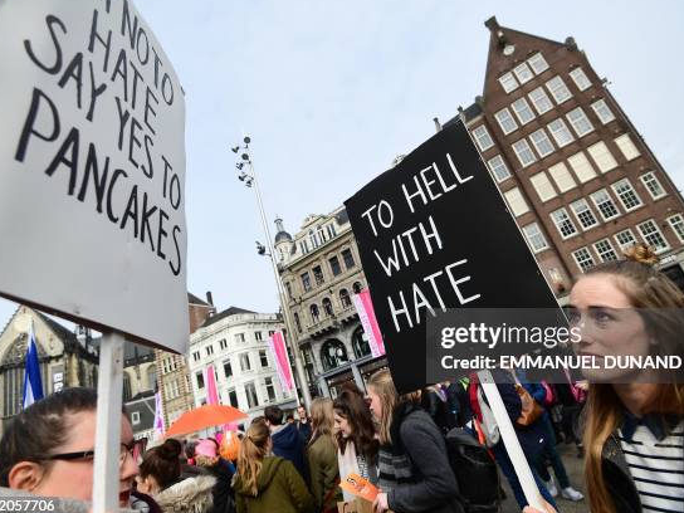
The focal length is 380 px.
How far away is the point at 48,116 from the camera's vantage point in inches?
44.4

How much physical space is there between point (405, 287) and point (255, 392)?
133 feet

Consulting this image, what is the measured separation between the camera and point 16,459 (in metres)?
1.25

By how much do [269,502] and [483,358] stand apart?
269 centimetres

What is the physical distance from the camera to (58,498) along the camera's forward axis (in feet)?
3.68

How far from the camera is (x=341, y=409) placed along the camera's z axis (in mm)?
3541

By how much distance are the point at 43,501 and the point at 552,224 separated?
28.5 metres

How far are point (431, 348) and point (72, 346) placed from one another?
52.9m

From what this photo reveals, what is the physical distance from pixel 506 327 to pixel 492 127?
30.1 metres

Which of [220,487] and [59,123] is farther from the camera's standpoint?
[220,487]

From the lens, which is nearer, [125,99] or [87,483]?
[87,483]

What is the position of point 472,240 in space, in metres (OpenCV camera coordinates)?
(0.78, -0.09, 2.21)

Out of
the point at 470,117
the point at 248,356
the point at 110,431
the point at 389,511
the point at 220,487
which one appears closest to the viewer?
the point at 110,431

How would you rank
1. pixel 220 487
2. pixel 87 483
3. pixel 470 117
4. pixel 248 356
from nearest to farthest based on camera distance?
pixel 87 483 < pixel 220 487 < pixel 470 117 < pixel 248 356

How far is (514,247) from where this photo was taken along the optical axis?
2044mm

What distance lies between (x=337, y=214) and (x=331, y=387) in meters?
15.9

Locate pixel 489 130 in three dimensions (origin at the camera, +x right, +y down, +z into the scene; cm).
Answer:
(1135, -966, 2845)

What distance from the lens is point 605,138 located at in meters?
24.0

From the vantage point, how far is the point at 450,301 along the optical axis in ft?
7.32

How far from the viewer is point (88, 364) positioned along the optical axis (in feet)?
156

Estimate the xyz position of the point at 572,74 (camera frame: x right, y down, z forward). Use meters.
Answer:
(16.17, -12.69, 25.75)

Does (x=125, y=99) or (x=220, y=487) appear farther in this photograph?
(x=220, y=487)

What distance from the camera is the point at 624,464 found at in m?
1.51
